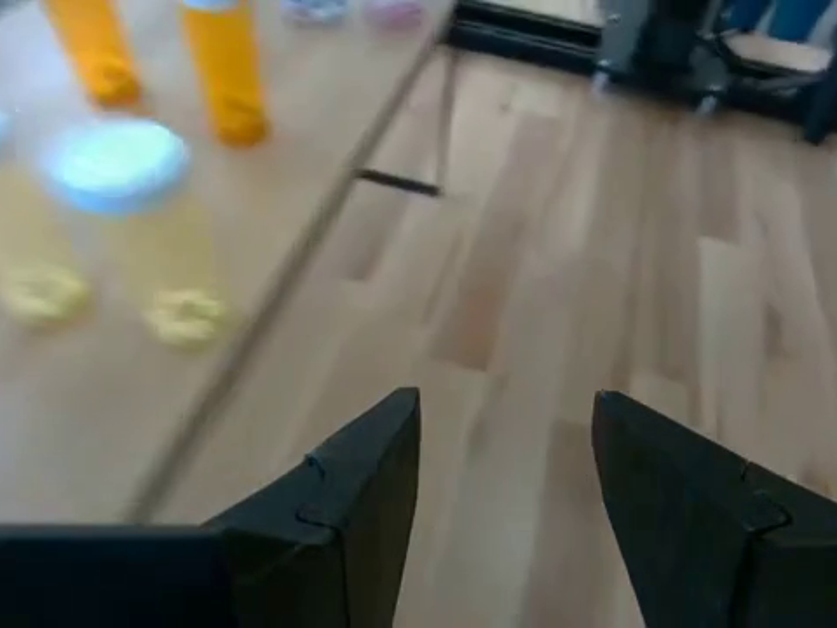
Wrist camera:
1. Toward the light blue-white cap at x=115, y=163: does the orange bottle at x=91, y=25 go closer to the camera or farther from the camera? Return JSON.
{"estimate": "closer"}
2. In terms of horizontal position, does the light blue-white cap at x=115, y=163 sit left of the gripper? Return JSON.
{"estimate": true}
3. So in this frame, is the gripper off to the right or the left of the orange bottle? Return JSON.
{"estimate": "right"}
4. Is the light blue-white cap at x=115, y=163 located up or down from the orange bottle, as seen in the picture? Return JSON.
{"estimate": "down"}
